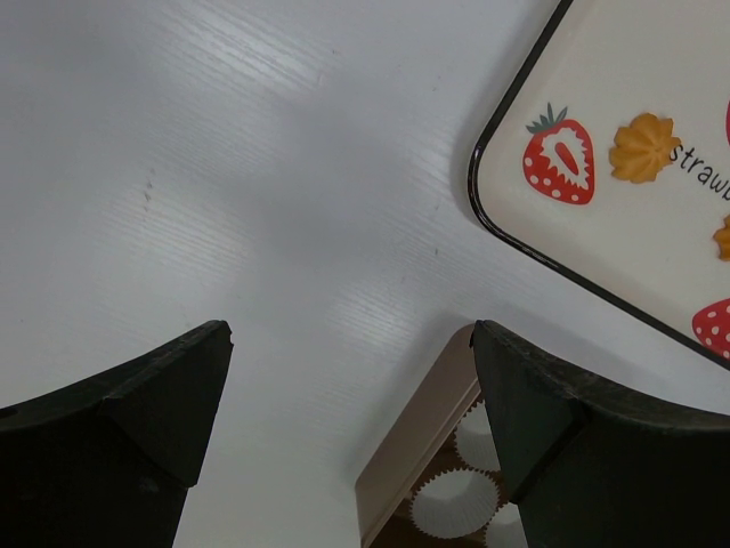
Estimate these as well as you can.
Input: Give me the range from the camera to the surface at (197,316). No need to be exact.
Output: 29 cm
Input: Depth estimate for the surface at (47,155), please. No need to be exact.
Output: 25 cm
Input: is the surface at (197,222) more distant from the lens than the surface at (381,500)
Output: no
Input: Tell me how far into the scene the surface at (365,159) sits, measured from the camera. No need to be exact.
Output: 27 cm
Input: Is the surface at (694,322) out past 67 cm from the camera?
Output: no
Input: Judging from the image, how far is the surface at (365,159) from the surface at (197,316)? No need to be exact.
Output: 15 cm
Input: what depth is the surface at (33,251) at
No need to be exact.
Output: 26 cm
